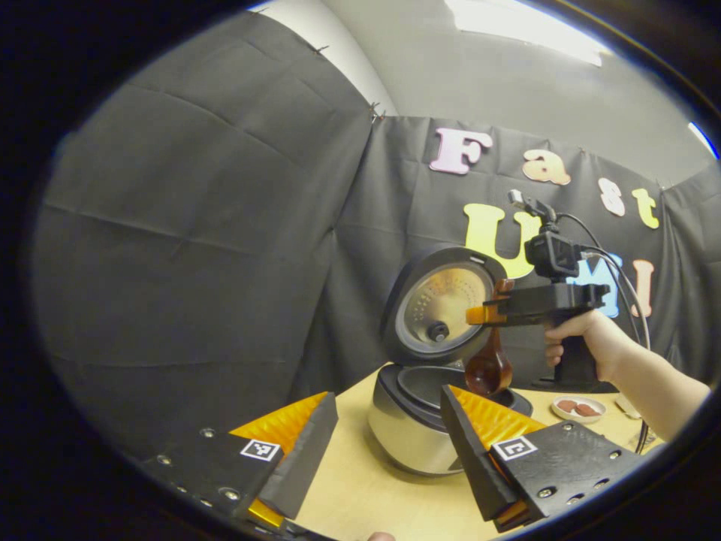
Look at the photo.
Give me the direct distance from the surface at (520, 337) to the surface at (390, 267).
Roughly 0.620 m
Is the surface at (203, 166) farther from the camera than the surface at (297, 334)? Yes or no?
No
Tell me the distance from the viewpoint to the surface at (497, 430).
Roughly 0.071 m
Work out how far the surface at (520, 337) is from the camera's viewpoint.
Roughly 0.752 m
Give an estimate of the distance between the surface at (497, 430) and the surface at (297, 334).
Roughly 0.848 m
